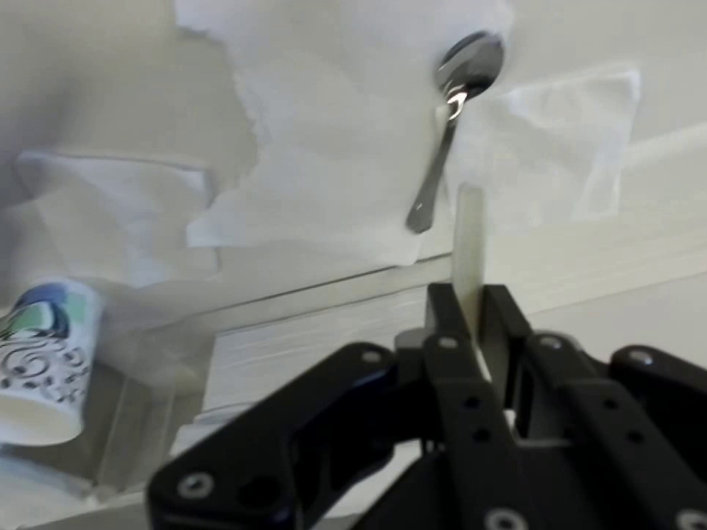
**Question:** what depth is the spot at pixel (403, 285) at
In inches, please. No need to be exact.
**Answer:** About 18 inches.

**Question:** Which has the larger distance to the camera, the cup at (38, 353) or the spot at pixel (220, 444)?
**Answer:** The cup at (38, 353) is deeper.

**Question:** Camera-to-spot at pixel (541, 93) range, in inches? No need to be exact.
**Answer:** I'd say 13 inches.

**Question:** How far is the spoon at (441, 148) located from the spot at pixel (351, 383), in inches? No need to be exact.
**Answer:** It's about 11 inches.

